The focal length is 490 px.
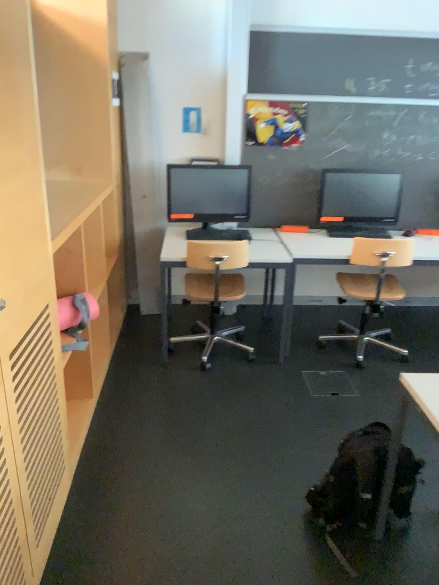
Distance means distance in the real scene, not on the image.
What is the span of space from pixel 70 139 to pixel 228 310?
5.76ft

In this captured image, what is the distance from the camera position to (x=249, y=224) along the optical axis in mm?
3684

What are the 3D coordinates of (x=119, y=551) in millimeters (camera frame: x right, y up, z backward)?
(-371, -984, -1816)

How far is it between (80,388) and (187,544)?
3.12 feet

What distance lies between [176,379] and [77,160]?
158 centimetres

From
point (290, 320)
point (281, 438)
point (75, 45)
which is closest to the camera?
point (281, 438)

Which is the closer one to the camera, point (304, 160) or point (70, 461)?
point (70, 461)

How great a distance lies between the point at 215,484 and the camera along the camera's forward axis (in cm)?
216

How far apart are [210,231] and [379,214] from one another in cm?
131

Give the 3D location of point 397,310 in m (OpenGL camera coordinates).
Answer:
(1.45, -0.20, -3.96)

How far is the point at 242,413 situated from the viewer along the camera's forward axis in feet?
8.81

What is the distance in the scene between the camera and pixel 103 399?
277 cm

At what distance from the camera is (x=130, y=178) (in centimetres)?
376

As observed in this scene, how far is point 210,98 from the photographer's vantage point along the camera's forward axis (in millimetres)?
3619

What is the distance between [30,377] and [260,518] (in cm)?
109

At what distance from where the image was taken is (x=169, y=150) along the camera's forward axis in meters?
3.74

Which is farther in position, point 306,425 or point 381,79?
point 381,79

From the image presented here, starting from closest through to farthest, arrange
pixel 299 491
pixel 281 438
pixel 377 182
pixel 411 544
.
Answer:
1. pixel 411 544
2. pixel 299 491
3. pixel 281 438
4. pixel 377 182

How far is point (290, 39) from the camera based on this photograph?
11.2 ft

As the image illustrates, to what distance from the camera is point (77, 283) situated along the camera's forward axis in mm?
2635

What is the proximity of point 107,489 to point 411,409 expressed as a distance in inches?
51.7

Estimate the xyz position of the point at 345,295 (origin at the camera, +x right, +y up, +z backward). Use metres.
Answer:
(0.86, -0.06, -3.31)

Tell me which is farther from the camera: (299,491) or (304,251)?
(304,251)
